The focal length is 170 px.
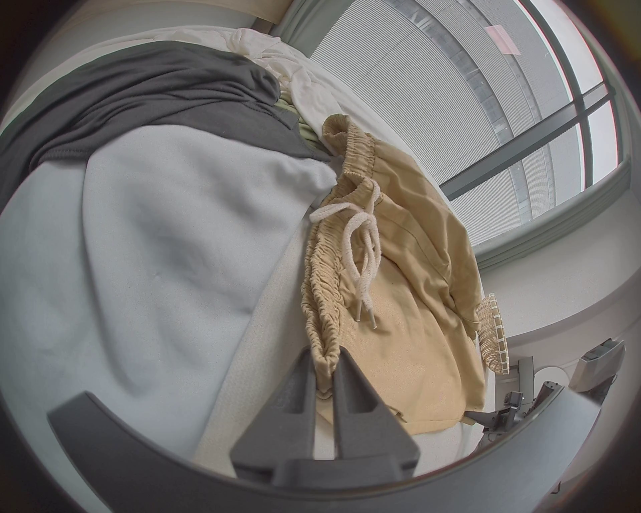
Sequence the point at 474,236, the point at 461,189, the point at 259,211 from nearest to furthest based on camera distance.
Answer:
the point at 259,211 < the point at 461,189 < the point at 474,236

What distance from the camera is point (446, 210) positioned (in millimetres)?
160

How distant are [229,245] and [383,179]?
5.82 inches

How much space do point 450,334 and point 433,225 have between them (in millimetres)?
192

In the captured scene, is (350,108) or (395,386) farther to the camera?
(350,108)

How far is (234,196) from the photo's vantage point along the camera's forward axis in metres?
0.090

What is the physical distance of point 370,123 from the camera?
440mm

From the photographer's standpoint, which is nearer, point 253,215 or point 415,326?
point 253,215

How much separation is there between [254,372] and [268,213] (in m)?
0.095

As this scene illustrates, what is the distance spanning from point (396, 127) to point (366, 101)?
26.2 cm

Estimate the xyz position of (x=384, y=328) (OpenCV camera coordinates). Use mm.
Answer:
(57, 64, 141)

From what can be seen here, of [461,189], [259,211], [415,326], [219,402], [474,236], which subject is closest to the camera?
[219,402]

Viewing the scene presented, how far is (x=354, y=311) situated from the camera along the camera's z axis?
0.124 metres

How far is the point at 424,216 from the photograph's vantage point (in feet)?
0.527

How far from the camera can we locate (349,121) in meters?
0.165

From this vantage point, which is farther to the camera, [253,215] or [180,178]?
[253,215]

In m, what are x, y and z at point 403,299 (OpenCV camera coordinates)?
(0.091, 0.047, 0.172)

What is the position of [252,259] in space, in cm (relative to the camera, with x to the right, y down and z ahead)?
(-4.0, 0.2, 9.7)

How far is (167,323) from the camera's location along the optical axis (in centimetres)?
5.7

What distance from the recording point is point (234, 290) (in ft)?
0.281

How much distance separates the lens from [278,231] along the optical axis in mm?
113

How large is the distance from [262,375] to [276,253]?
7.6 centimetres
